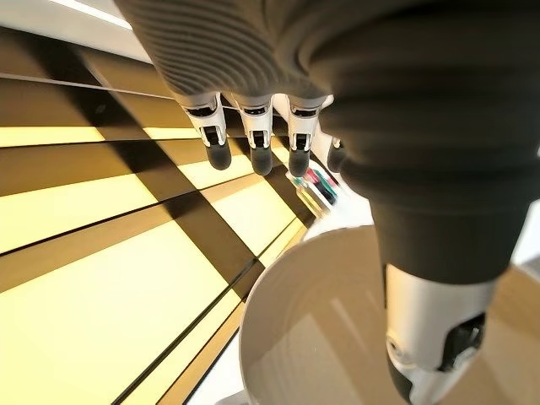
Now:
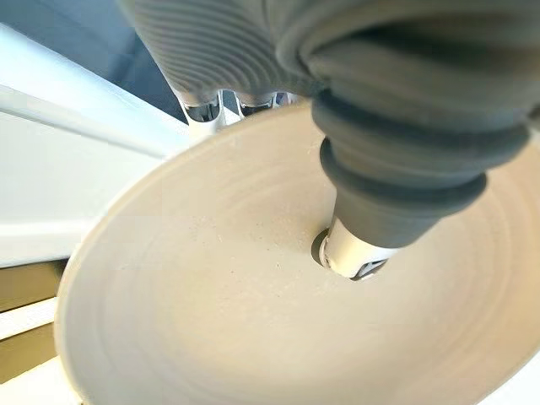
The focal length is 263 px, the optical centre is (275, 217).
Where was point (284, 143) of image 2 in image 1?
out of view
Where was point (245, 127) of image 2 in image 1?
moved
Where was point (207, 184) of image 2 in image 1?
out of view
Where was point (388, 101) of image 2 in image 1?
on the gripper
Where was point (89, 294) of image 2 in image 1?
out of view
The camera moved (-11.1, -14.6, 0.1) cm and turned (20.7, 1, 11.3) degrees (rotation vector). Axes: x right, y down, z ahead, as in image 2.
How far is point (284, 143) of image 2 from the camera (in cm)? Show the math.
Match in image 1: out of view, so can't triangulate
Estimated depth ≈ 9.2 cm
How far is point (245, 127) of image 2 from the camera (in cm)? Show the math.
Match in image 1: it moved, so can't triangulate
Estimated depth ≈ 8.5 cm
